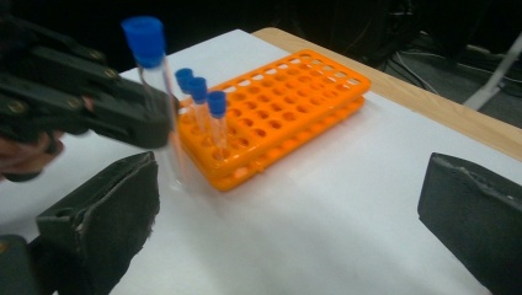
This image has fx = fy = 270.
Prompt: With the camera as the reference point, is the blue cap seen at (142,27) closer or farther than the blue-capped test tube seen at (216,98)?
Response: closer

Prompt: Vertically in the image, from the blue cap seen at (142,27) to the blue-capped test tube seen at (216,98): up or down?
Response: down

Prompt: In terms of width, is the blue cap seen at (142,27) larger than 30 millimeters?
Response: nope

